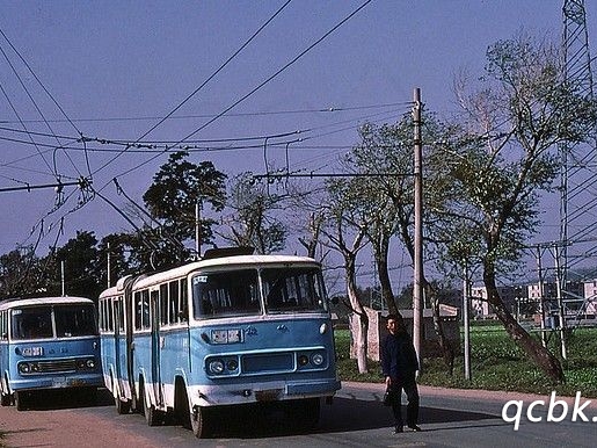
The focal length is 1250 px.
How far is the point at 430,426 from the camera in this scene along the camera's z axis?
755 inches

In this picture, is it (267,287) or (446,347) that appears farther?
(446,347)

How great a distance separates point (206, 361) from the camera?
60.4 ft

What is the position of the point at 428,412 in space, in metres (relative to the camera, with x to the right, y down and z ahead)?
(2.32, 3.37, 22.31)

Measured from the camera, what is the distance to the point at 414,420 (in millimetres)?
18225

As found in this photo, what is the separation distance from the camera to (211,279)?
1898 cm

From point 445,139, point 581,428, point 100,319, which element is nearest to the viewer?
point 581,428

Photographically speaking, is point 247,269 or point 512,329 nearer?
point 247,269

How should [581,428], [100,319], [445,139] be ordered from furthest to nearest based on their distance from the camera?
[445,139] → [100,319] → [581,428]

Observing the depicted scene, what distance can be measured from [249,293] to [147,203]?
129 feet

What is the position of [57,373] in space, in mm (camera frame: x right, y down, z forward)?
(-5900, 3645, 30447)

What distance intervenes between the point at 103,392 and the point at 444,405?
55.0ft

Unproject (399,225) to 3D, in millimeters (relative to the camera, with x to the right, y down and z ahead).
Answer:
(3407, 59, 42075)

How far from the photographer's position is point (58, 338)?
3059cm

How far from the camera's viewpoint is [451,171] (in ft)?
122

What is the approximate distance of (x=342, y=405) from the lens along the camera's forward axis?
25.9m

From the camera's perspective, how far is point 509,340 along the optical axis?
70.2m

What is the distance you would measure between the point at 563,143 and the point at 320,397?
18222mm

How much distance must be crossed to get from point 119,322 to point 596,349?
98.5 feet

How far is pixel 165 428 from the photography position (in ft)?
72.9

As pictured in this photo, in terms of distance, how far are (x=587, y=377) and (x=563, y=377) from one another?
3.66 ft

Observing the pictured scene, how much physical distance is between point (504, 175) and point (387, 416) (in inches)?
561

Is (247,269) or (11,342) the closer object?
(247,269)
